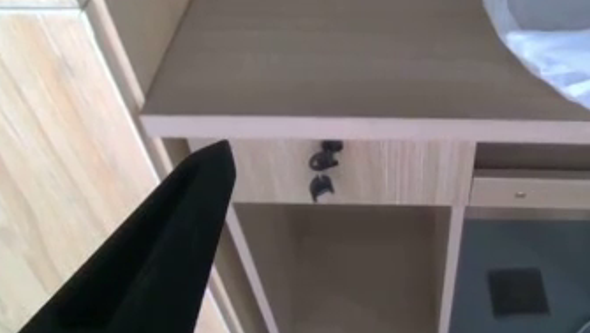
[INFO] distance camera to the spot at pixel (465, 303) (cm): 107.6
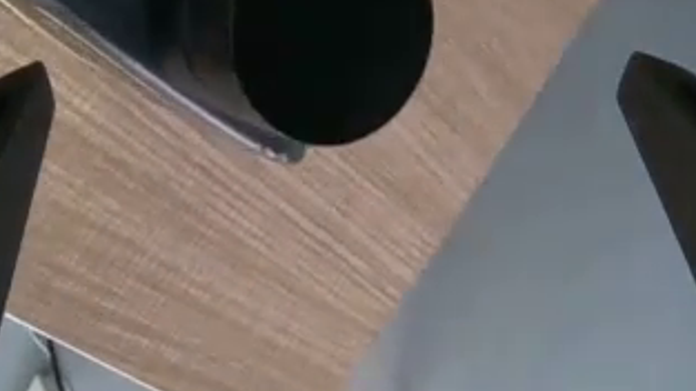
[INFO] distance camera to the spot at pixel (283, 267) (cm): 26.0
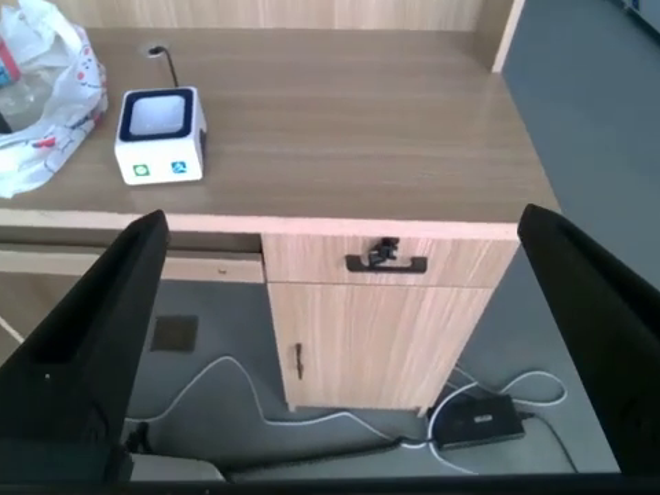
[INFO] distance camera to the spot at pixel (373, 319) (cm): 72.1
